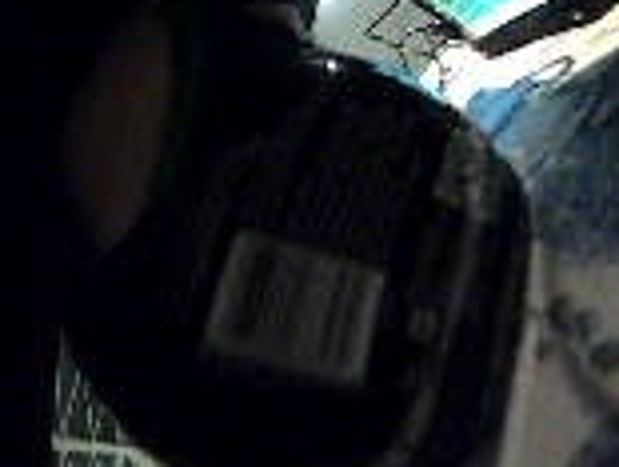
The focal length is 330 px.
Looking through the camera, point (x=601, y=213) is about 5.1 centimetres away.
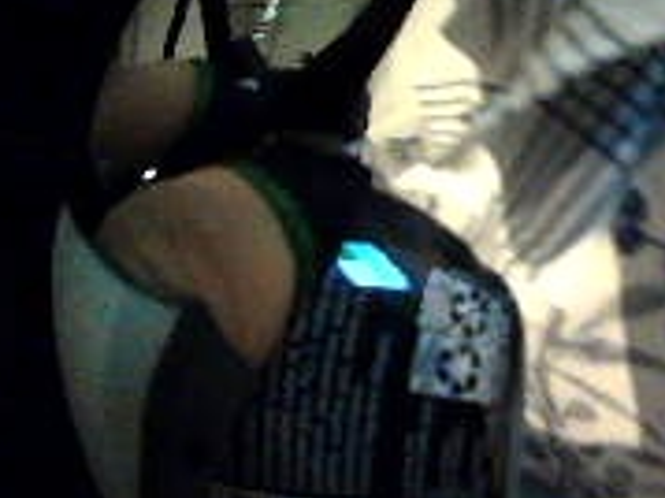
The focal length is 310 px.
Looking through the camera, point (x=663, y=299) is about 7.1 centimetres away.
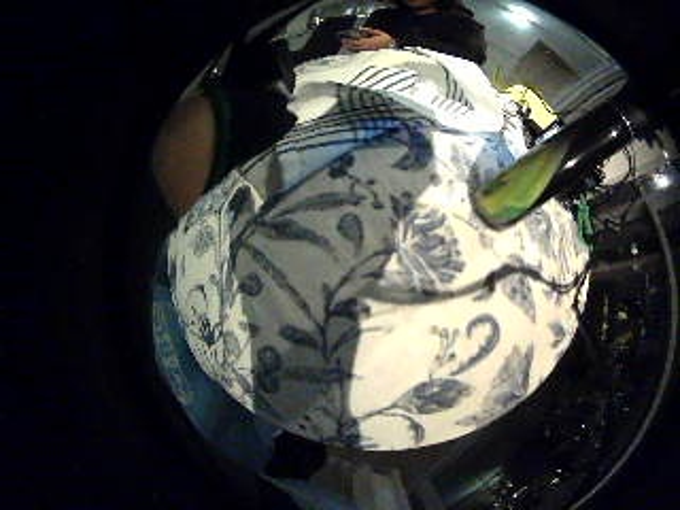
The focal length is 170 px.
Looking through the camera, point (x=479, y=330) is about 13.1 centimetres away.
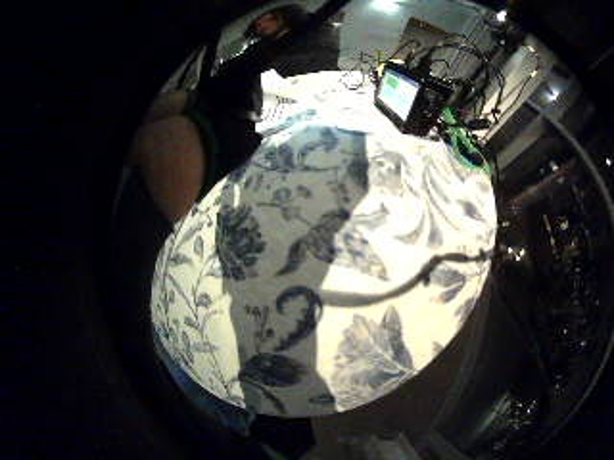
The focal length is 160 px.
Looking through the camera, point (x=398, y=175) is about 16.6 centimetres away.
